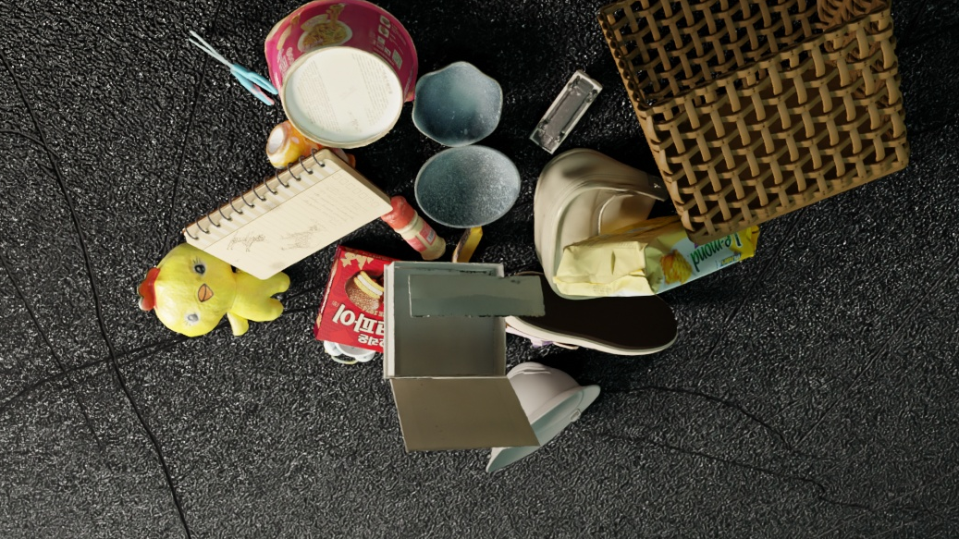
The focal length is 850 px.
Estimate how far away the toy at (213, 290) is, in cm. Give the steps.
Opposite edges: (146, 275), (279, 316)
Physical span: about 19.6 cm
Apparent span = sqrt((279 - 146)^2 + (316 - 275)^2) = 139 px
Distance = focal length * physical span / apparent span = 850 * 19.6 / 139 = 119.9 cm
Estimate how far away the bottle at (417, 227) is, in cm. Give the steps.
Opposite edges: (390, 200), (443, 253)
Physical span: about 10.5 cm
Apparent span = sqrt((443 - 390)^2 + (253 - 200)^2) = 75 px
Distance = focal length * physical span / apparent span = 850 * 10.5 / 75 = 119.0 cm
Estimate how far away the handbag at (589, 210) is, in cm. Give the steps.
Opposite edges: (544, 275), (659, 180)
Physical span: about 20.7 cm
Apparent span = sqrt((659 - 544)^2 + (275 - 180)^2) = 149 px
Distance = focal length * physical span / apparent span = 850 * 20.7 / 149 = 118.1 cm
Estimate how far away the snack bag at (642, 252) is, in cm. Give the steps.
Opposite edges: (554, 288), (756, 226)
Physical span: about 26.7 cm
Apparent span = sqrt((756 - 554)^2 + (288 - 226)^2) = 211 px
Distance = focal length * physical span / apparent span = 850 * 26.7 / 211 = 107.6 cm
